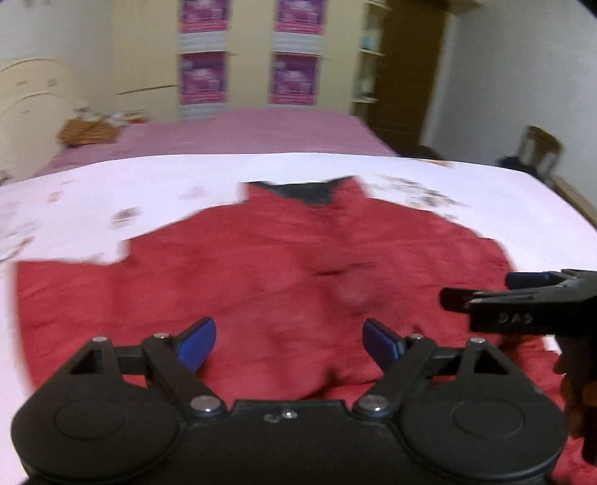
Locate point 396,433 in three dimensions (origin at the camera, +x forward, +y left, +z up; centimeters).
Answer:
(4.9, -2.2, -4.1)

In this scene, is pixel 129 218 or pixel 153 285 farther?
pixel 129 218

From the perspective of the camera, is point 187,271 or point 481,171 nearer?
point 187,271

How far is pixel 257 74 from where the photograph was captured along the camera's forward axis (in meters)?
1.987

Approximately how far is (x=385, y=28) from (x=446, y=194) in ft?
8.940

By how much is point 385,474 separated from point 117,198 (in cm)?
46.0

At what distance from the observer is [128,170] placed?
0.439 m

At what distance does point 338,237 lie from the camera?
0.321 meters

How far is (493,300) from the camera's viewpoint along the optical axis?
0.469ft

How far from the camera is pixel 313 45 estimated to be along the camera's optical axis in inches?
74.73

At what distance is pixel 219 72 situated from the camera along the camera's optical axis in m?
1.911

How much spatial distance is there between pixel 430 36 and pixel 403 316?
334.1 centimetres

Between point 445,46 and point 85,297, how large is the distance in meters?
3.621

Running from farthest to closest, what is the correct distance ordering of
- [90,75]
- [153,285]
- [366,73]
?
[366,73] > [90,75] > [153,285]

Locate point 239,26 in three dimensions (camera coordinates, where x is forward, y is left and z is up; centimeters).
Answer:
(169.1, 44.0, 167.8)

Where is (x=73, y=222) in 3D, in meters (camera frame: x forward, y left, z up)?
(0.318, 0.328, 0.034)

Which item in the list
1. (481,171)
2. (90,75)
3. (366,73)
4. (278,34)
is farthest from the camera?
(366,73)

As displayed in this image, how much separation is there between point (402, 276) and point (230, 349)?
0.607 feet

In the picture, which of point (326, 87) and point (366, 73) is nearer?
point (326, 87)

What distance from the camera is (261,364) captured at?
17.7cm

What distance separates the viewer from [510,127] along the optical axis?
6.113ft

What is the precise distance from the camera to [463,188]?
20.85 inches

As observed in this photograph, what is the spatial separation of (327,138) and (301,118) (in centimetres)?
38.2
